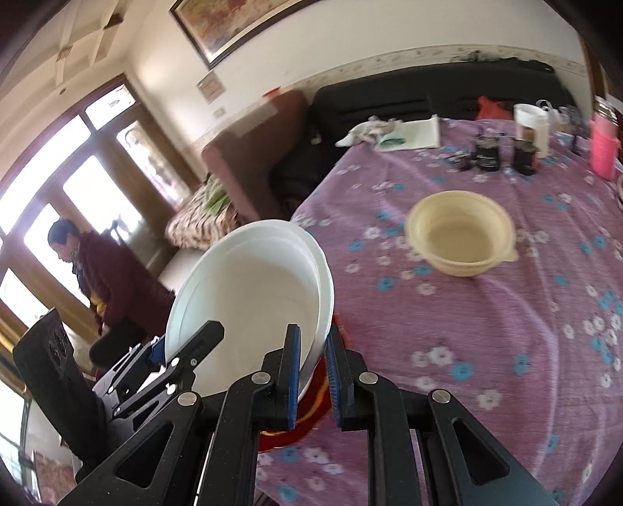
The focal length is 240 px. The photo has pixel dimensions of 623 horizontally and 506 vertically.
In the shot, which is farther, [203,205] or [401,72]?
[203,205]

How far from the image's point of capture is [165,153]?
2.529m

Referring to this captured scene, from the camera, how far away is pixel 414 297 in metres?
0.271

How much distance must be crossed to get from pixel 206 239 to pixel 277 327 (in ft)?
6.687

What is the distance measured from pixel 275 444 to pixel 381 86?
170.0 centimetres

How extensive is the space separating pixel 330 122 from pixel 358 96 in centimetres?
28.1

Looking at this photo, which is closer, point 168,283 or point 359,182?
point 359,182

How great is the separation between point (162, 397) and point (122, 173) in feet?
10.388

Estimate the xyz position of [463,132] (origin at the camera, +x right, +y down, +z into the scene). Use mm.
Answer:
(402, -353, 445)

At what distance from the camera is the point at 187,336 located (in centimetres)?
17.9

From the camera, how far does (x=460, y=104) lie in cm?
90.8

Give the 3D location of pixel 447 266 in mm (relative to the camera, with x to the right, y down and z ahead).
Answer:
(157, -3, 237)

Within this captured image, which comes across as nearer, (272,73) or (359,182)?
(359,182)

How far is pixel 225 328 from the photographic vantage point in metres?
0.191

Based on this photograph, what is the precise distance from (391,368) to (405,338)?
38 mm

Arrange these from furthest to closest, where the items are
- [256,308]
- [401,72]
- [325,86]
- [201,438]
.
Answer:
[325,86]
[401,72]
[256,308]
[201,438]

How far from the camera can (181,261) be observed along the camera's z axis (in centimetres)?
248.0

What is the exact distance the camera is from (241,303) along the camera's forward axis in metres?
0.198

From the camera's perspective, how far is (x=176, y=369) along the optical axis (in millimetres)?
131

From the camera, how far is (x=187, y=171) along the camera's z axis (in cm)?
284.6

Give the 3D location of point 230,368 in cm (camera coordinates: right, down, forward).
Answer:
(-6.2, 8.0, 17.4)

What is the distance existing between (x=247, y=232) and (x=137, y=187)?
3096 millimetres

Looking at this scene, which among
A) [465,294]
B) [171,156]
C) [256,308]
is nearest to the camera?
[256,308]
